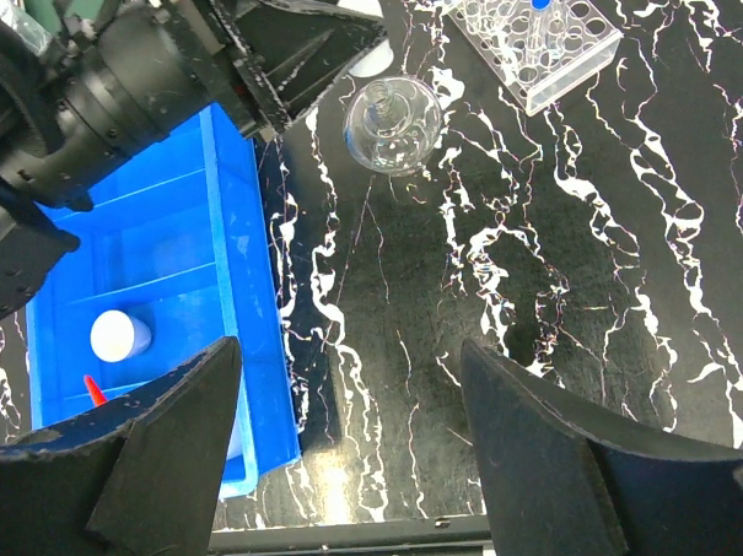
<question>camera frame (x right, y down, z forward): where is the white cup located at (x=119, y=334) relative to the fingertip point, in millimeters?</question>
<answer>-207, 22, 276</answer>
